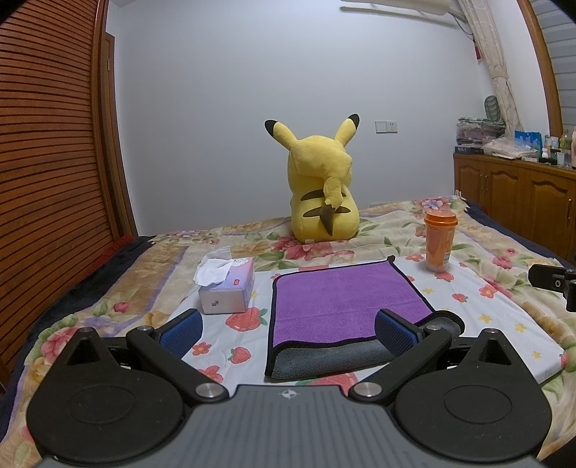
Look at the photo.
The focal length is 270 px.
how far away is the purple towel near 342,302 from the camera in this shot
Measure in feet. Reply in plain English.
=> From the lens, the purple towel near 342,302 is about 1.7 feet away.
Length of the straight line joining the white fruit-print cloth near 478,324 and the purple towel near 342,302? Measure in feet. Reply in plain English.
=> The distance of the white fruit-print cloth near 478,324 from the purple towel near 342,302 is about 0.9 feet.
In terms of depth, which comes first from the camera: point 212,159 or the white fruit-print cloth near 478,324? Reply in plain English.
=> Out of point 212,159 and the white fruit-print cloth near 478,324, closest to the camera is the white fruit-print cloth near 478,324.
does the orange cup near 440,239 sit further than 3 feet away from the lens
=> Nope
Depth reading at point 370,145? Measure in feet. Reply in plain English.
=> The camera is separated from point 370,145 by 5.8 feet.
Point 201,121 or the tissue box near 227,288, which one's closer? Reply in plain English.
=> Between point 201,121 and the tissue box near 227,288, the nearer to the camera turns out to be the tissue box near 227,288.
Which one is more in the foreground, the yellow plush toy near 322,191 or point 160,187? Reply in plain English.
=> Of the two, the yellow plush toy near 322,191 and point 160,187, the one nearest the camera is the yellow plush toy near 322,191.
